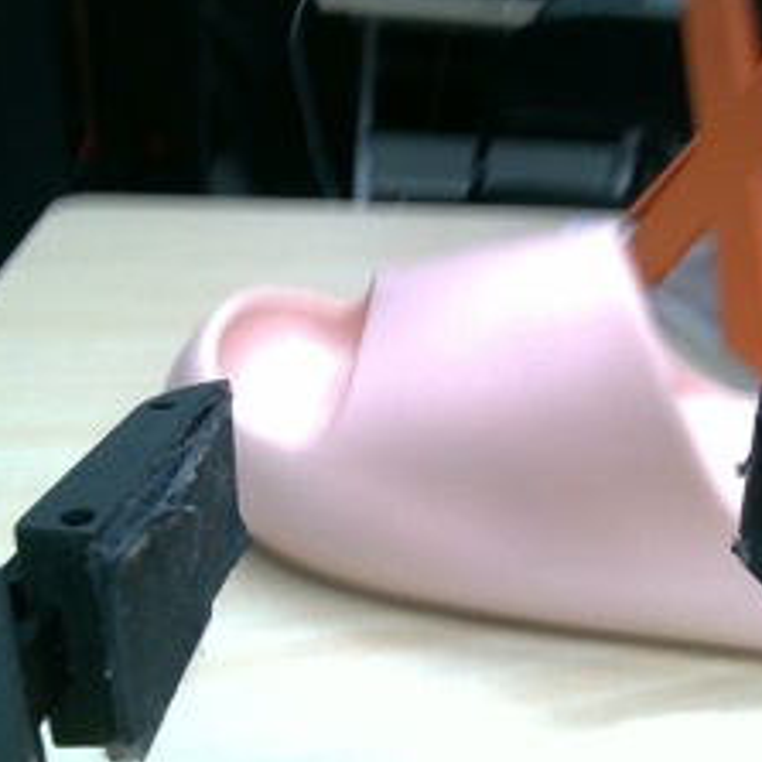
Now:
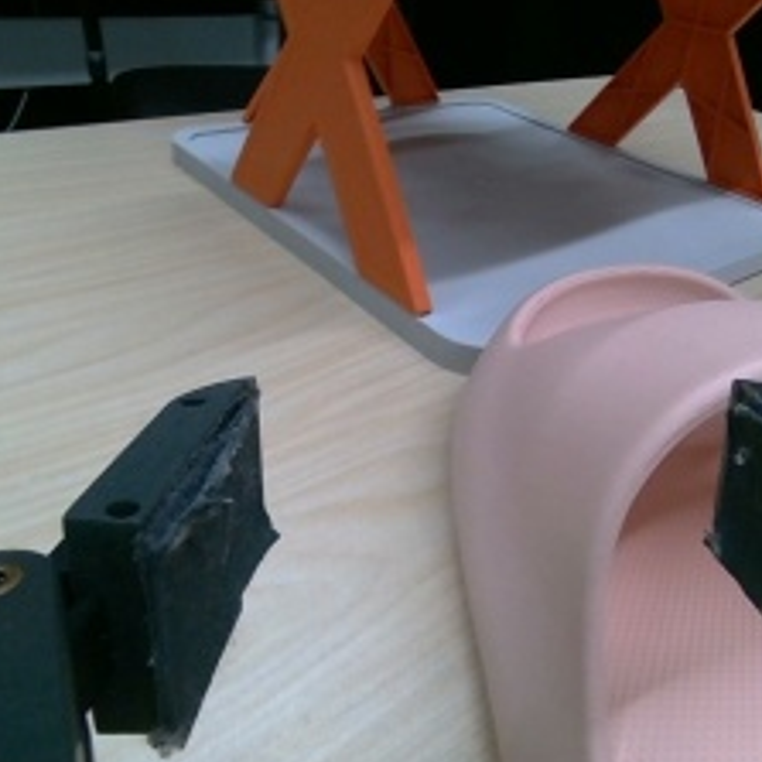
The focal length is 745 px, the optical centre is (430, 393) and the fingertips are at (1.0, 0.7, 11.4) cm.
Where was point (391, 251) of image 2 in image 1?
out of view
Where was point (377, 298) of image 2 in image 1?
[741, 369]
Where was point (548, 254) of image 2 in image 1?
out of view
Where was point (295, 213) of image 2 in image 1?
[669, 294]
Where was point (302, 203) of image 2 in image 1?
[677, 286]
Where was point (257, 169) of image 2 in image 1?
[643, 251]
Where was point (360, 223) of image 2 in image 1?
[735, 305]
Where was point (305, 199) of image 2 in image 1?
[680, 284]
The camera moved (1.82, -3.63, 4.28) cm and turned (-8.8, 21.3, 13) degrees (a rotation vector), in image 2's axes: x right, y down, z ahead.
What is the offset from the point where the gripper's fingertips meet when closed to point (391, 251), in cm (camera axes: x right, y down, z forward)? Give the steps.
Match in image 1: out of view, so can't triangulate
Depth ≈ 26.5 cm
Right of the camera = (x - centre x) * depth / focal length = (391 - 430) * 26.5 / 745 = -1.4 cm
Down from the camera = (y - centre y) * depth / focal length = (251 - 393) * 26.5 / 745 = -5.1 cm
From the fingertips = (right, down, depth) - fingertips = (-1.4, -5.1, 26.5) - (1.0, 0.7, 11.4) = (-2.4, -5.8, 15.1) cm
Between the fingers? no
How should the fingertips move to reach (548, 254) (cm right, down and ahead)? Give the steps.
Match in image 1: out of view, so can't triangulate
Depth ≈ 32.3 cm
Right of the camera = (x - centre x) * depth / focal length = (548 - 430) * 32.3 / 745 = 5.1 cm
Down from the camera = (y - centre y) * depth / focal length = (254 - 393) * 32.3 / 745 = -6.0 cm
From the fingertips = (right, down, depth) - fingertips = (5.1, -6.0, 32.3) - (1.0, 0.7, 11.4) = (4.1, -6.7, 20.9) cm
Between the fingers? no
